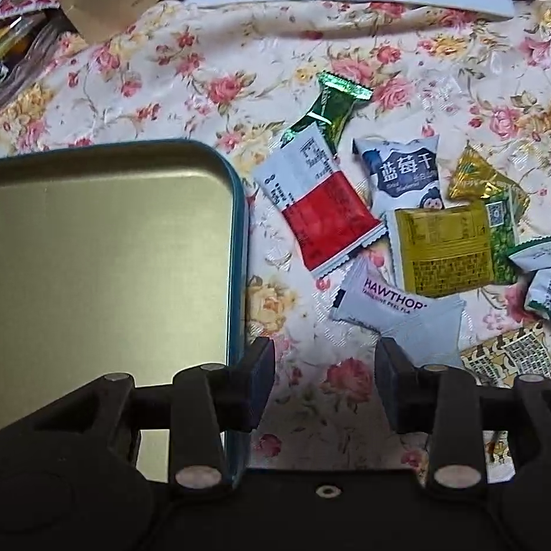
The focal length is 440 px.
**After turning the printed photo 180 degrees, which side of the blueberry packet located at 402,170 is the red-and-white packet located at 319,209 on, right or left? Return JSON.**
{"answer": "right"}

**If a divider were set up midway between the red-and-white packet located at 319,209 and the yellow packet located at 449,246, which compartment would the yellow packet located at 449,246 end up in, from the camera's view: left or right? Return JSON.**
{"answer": "right"}

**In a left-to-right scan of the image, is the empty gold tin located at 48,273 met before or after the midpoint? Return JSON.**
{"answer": "before"}

